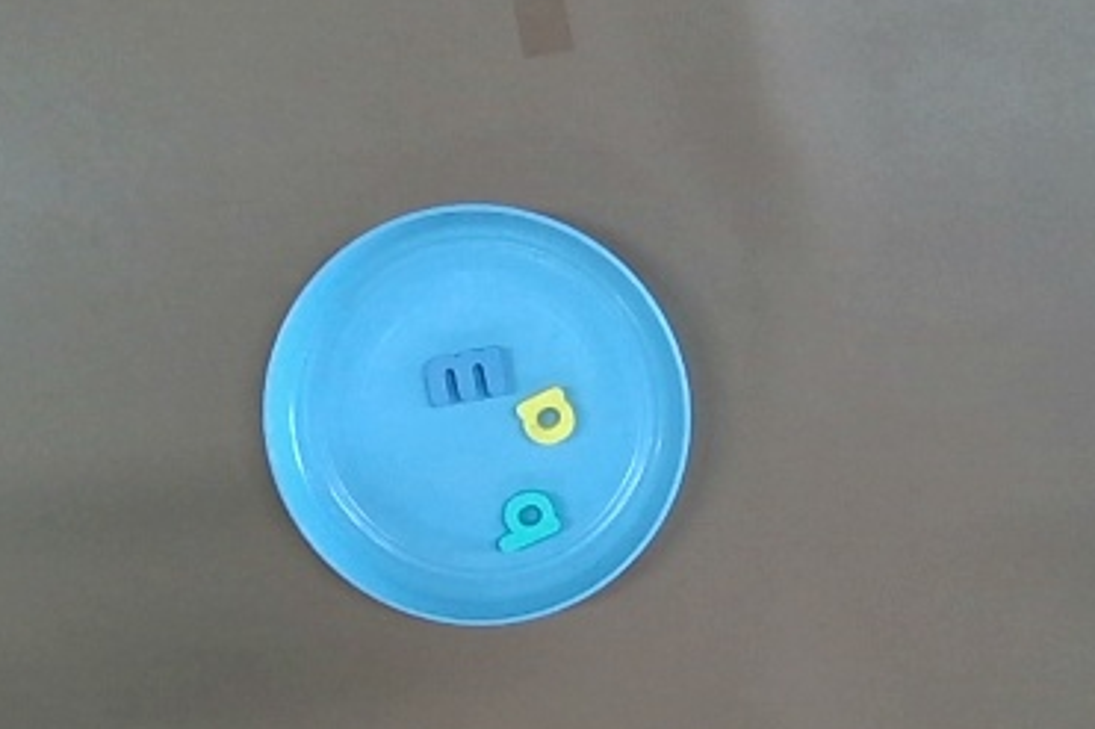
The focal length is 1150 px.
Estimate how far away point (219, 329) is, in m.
0.549
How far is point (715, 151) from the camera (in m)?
0.540
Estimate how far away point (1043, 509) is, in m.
0.566
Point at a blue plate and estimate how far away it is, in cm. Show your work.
Location: (355, 503)
Opposite edges: (326, 264), (626, 564)
Size in pixels = sqrt((626 - 326)^2 + (564 - 264)^2) = 424 px
Physical size: about 19.8 cm
Depth = focal length * physical size / size in pixels = 1150 * 19.8 / 424 = 53.7 cm
